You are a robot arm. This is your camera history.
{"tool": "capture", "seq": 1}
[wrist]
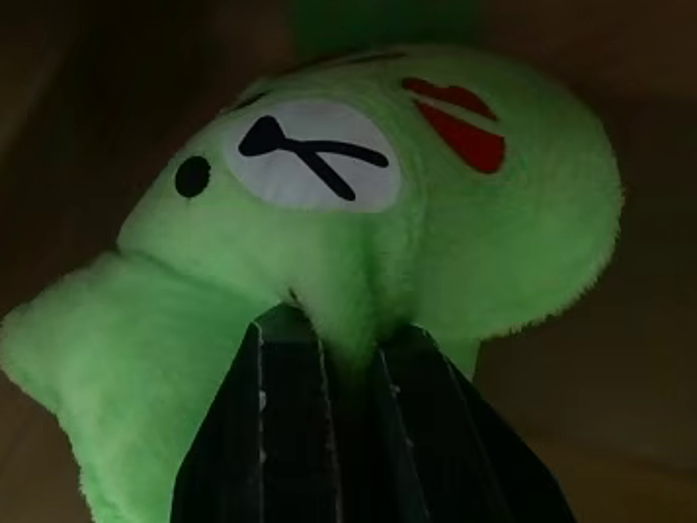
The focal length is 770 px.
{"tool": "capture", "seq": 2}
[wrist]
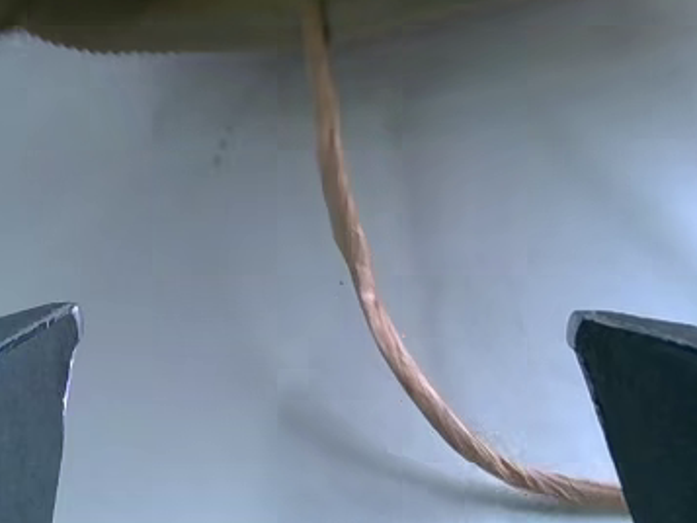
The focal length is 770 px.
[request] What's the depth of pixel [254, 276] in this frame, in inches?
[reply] 5.9 inches
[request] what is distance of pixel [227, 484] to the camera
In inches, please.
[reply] 5.1 inches
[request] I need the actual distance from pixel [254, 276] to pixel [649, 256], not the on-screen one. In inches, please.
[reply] 2.9 inches
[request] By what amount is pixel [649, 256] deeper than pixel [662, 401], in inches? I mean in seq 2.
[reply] 2.2 inches
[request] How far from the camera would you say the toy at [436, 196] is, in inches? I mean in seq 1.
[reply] 4.3 inches
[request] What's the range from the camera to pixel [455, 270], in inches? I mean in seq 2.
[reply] 5.8 inches
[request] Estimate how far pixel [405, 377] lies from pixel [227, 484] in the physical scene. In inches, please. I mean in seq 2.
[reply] 1.4 inches
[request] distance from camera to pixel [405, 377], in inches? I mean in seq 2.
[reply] 5.4 inches
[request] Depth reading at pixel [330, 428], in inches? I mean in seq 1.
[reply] 2.8 inches
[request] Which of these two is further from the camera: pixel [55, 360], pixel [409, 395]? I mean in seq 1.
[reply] pixel [55, 360]
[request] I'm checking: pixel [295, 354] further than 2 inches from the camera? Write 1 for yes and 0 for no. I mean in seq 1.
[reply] 1
